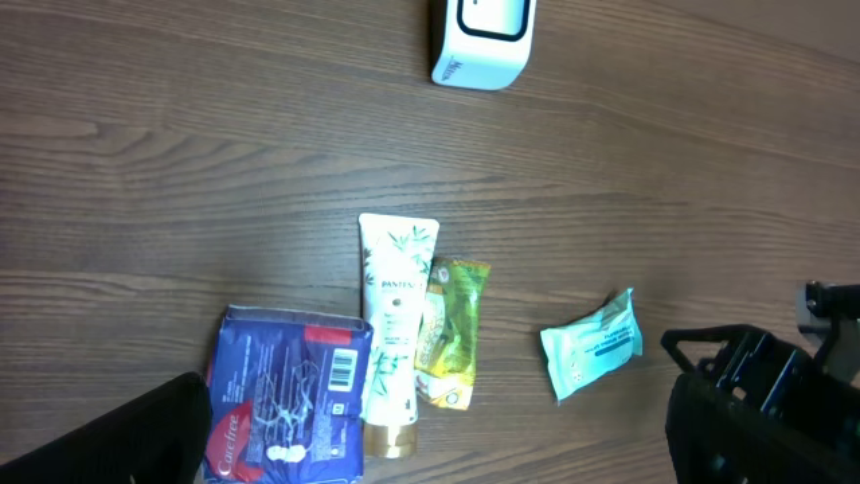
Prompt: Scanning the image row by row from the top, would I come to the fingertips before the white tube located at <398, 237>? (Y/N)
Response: N.

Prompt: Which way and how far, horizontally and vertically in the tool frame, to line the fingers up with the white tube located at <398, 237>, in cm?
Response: The in-plane displacement from the gripper axis to the white tube located at <398, 237> amounts to 3.2 centimeters left and 10.5 centimeters down.

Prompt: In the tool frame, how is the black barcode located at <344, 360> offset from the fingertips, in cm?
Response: Using the gripper's own axes, the move from the fingertips to the black barcode located at <344, 360> is 7.0 centimeters left, 16.8 centimeters down and 20.3 centimeters forward.

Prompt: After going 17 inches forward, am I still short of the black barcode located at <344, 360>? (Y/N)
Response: N.

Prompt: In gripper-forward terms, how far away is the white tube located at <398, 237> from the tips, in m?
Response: The white tube located at <398, 237> is 0.303 meters ahead.

